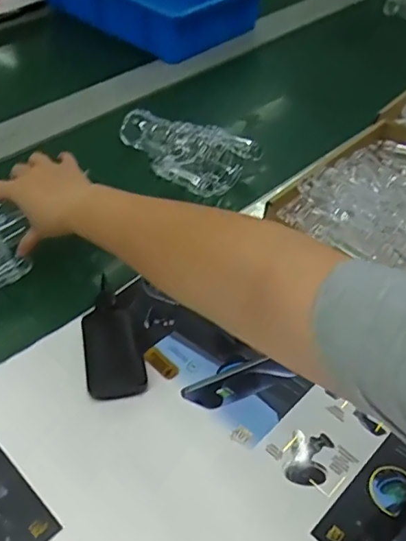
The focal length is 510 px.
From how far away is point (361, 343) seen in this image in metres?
0.286

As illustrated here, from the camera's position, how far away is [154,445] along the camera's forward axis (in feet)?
1.469

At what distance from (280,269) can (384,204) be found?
1.006 ft

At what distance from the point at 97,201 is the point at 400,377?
0.941 feet

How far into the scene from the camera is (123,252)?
432 millimetres

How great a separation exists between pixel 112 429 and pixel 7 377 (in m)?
0.112

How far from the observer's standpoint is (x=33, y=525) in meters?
0.392

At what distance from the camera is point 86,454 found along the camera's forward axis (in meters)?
0.437

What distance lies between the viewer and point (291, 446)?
0.456m

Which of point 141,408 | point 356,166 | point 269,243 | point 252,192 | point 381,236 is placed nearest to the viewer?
point 269,243

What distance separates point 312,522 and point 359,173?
411 mm

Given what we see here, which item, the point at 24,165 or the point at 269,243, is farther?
the point at 24,165

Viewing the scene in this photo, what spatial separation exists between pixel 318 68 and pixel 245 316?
1003mm

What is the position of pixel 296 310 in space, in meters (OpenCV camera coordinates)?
(0.060, 0.026, 0.335)

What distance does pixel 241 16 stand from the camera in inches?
38.59

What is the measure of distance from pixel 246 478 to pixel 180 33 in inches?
29.70

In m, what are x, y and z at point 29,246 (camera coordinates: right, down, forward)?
(-0.185, -0.025, 0.543)

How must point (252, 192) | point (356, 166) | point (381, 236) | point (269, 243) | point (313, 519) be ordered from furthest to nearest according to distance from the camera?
point (252, 192), point (356, 166), point (381, 236), point (313, 519), point (269, 243)

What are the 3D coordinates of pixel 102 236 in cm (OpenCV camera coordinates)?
(-8.9, -2.9, 45.2)

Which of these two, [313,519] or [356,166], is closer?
[313,519]

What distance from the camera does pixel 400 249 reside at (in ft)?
1.859

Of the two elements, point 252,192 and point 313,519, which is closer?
point 313,519

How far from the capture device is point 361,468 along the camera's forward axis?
0.448m
